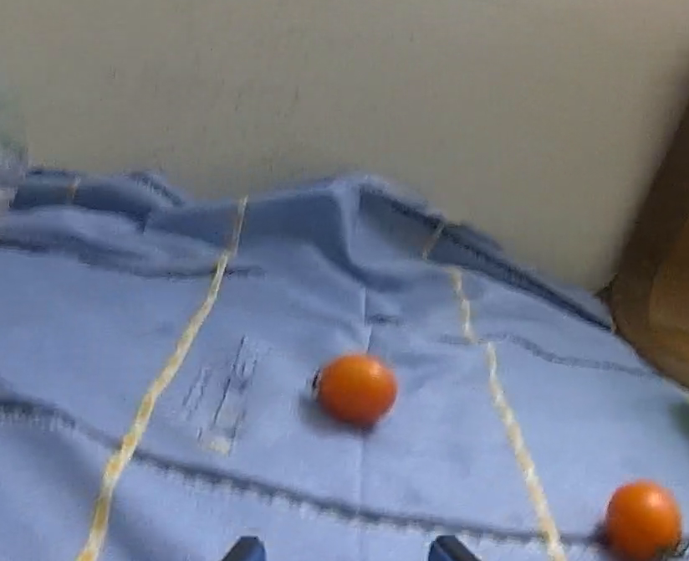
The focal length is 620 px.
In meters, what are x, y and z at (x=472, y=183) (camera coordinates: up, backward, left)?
(0.074, -0.456, -0.094)

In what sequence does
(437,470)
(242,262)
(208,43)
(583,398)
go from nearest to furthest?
(437,470) < (583,398) < (242,262) < (208,43)

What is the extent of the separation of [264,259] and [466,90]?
186mm

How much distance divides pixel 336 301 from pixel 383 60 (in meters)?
0.176

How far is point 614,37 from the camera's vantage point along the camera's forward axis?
1.353ft

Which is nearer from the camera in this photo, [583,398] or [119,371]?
[119,371]

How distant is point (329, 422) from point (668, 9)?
0.404m

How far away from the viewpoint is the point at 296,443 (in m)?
0.231

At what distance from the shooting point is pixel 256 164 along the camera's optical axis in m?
0.437

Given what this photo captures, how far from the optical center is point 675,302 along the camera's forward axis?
18.92 inches

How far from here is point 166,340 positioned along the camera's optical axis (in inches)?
11.10

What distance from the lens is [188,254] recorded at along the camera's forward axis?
1.225 feet

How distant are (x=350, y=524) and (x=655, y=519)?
0.116 meters

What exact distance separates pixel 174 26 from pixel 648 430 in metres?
0.388

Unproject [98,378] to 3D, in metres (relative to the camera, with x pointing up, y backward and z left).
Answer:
(-0.037, -0.241, 0.102)

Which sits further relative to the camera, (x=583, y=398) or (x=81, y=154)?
(x=81, y=154)

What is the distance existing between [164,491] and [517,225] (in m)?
0.359

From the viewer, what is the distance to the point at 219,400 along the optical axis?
24.6 cm

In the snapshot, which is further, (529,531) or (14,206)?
(14,206)

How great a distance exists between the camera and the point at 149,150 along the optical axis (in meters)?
0.424

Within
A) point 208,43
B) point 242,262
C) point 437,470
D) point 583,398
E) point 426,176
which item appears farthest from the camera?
point 426,176

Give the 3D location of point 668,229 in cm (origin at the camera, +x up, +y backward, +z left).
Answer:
(5.2, -46.0, -26.1)

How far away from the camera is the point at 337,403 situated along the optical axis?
0.799ft
